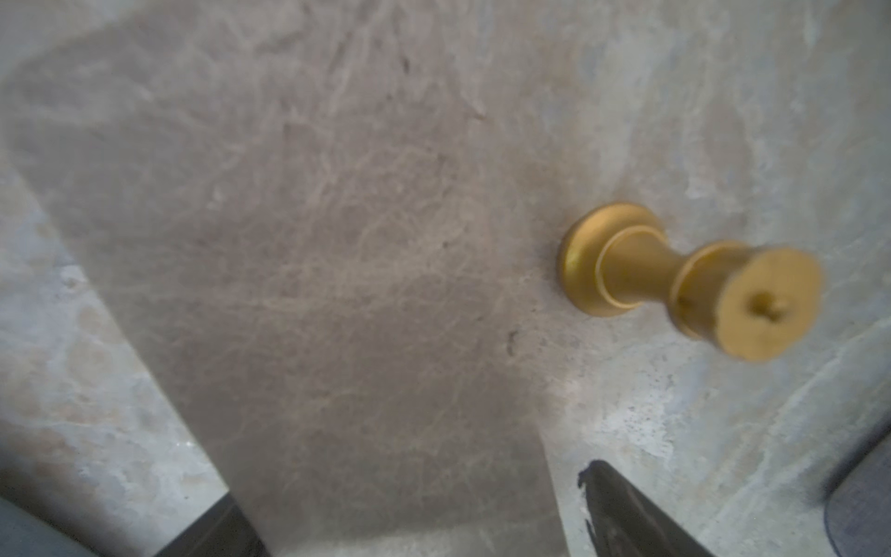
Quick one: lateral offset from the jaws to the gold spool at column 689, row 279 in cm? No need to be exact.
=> Right by 5cm
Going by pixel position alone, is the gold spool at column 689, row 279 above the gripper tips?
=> Yes
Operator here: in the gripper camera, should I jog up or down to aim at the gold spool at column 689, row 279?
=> Up
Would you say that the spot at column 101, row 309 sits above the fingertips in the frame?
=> Yes
